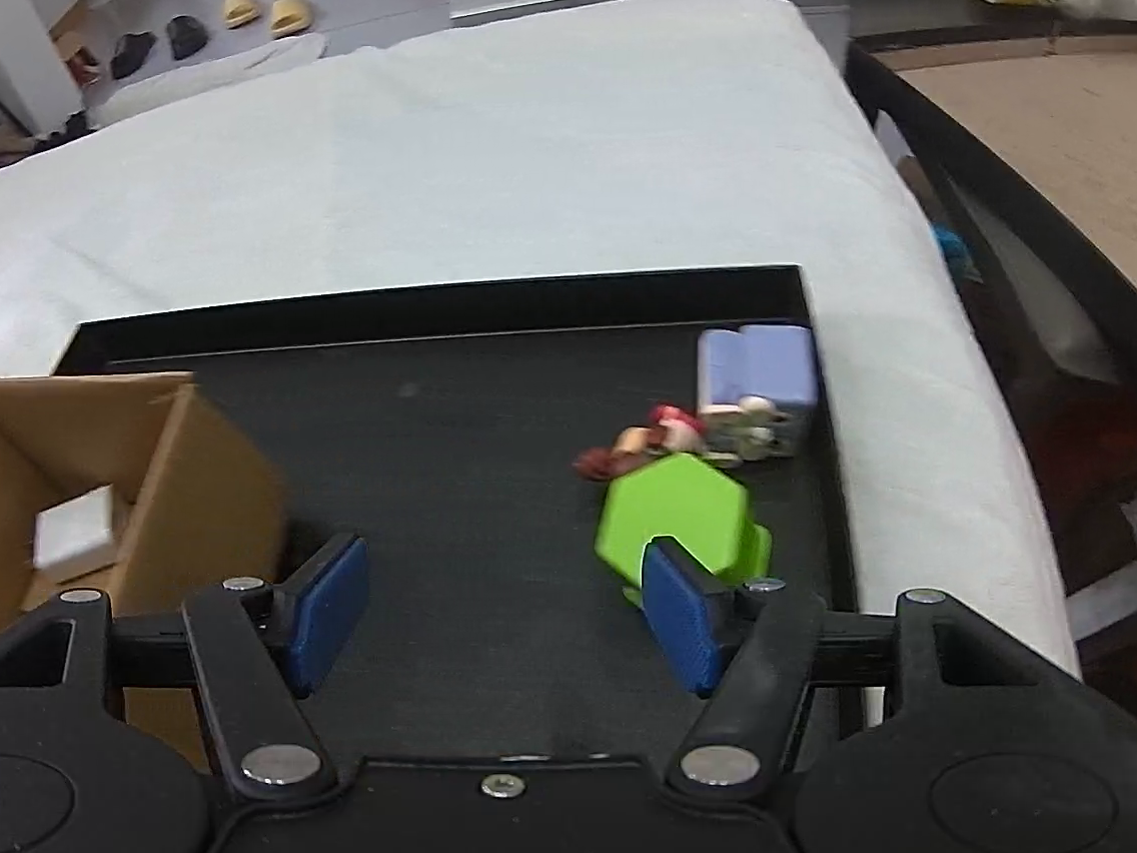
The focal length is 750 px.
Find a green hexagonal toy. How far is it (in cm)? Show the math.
Pixel: (678, 517)
Edges: (600, 559), (750, 501)
Span in the image = √((750 - 600)² + (559 - 501)²) = 161 px
Physical span ≈ 5.3 cm
Distance = focal length × physical span / span in the image = 750 × 5.3 / 161 = 24.7 cm
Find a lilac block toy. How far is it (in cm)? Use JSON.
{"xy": [758, 371], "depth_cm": 27.8}
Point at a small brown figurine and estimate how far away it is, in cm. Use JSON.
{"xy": [648, 447], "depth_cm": 27.7}
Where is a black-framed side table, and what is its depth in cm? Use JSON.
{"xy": [1103, 151], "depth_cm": 39.6}
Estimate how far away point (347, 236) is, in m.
0.455
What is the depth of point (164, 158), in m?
0.580
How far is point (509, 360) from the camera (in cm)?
36.0
